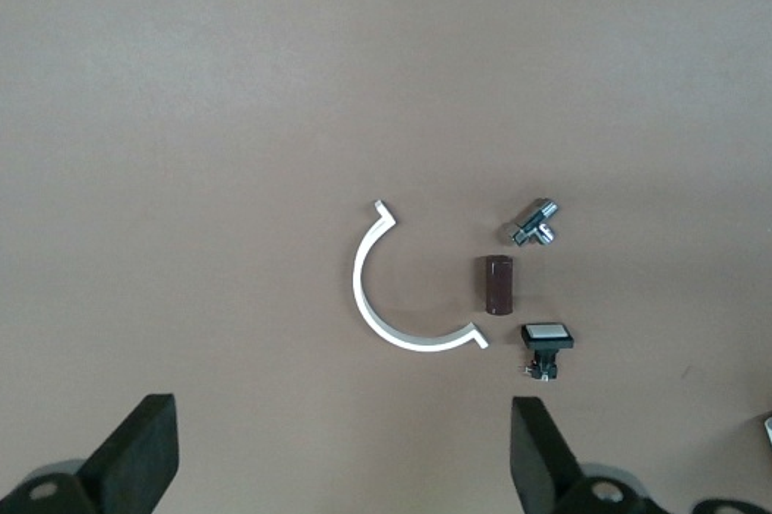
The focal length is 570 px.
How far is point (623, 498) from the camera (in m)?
0.10
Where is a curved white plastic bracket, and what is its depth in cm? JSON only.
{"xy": [468, 333], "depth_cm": 62.6}
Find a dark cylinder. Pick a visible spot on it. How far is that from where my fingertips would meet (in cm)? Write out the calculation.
Where the fingertips would meet: pixel (344, 428), depth ≈ 16.4 cm
Dark cylinder: pixel (497, 262), depth ≈ 60.7 cm
Forward = object depth − fingertip depth = 60.7 − 16.4 = 44.3 cm
Right of the fingertips ≈ 13.6 cm
Down from the fingertips ≈ -1.0 cm
Straight-line distance = √(forward² + right² + down²) = √(44.3² + 13.6² + (-1.0)²) = 46.4 cm
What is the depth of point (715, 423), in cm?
66.8
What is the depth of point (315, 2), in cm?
58.1
